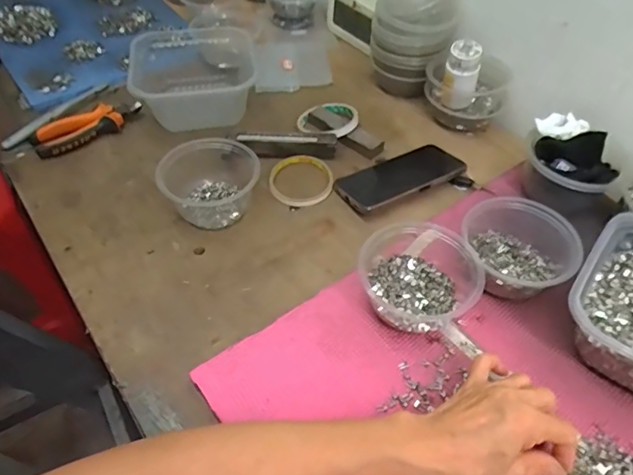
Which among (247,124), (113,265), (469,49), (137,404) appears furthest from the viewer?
(247,124)

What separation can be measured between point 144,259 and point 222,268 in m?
0.09

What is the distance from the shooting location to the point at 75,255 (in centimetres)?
56.1

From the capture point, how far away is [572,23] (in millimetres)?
605

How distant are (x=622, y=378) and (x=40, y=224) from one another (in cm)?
62.1

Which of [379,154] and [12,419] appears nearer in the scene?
[379,154]

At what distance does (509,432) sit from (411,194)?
318mm

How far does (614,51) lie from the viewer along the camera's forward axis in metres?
0.58

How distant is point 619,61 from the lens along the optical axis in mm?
573

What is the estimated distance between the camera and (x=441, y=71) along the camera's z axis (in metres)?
0.69

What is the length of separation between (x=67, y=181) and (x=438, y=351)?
1.575ft

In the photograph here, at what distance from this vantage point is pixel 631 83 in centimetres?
57.0

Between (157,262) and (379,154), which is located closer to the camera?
(157,262)

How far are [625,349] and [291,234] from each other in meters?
0.35

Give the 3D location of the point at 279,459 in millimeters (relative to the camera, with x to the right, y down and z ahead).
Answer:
(-25, 150, 335)

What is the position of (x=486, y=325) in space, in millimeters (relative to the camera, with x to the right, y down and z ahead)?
(170, 88, 498)

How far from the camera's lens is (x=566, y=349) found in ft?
1.57

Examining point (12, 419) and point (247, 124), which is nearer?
point (247, 124)

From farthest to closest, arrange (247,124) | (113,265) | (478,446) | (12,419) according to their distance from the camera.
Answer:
(12,419) > (247,124) > (113,265) > (478,446)

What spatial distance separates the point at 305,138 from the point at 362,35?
11.07 inches

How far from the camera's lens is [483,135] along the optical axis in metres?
0.71

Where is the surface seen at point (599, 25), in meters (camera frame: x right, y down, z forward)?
(0.330, -0.248, 0.580)

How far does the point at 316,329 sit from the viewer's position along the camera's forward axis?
0.49 m
